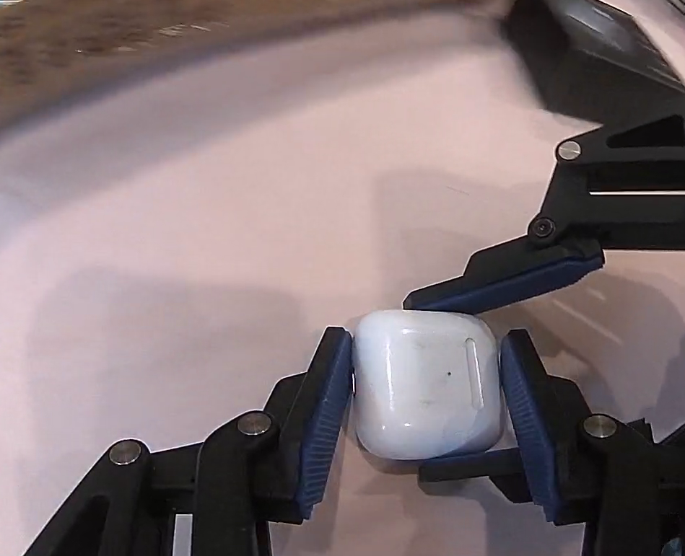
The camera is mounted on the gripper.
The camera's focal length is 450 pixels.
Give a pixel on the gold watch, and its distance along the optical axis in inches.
I don't see any gold watch in this image.
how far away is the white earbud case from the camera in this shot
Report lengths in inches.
roughly 4.6 in
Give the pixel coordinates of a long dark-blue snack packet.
No long dark-blue snack packet in view, so I can't say.
